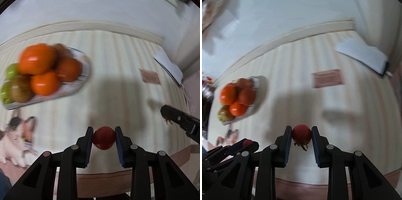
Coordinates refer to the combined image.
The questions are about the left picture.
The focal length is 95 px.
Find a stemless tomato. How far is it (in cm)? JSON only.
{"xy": [104, 138], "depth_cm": 10.6}
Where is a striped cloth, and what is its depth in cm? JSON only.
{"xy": [118, 61], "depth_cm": 27.2}
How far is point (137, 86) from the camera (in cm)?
25.4
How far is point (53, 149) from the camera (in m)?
0.17
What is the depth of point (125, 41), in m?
0.32
